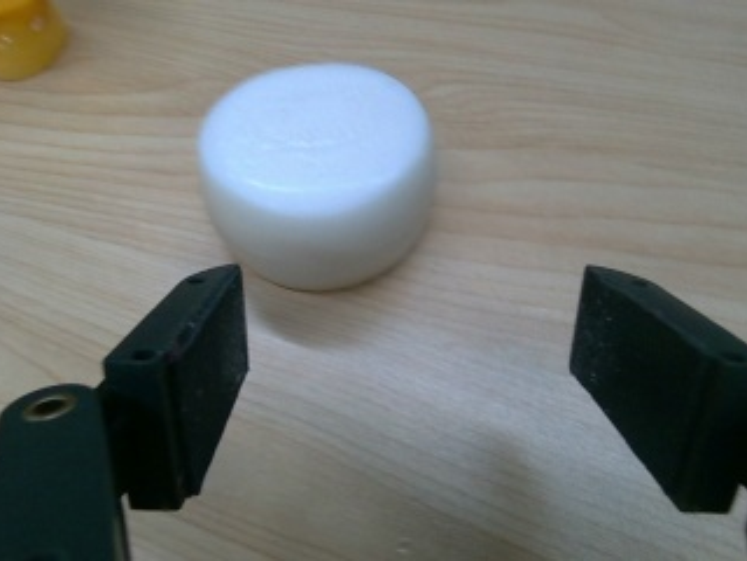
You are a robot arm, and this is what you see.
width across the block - 6.1 centimetres
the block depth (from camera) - 12.5 centimetres
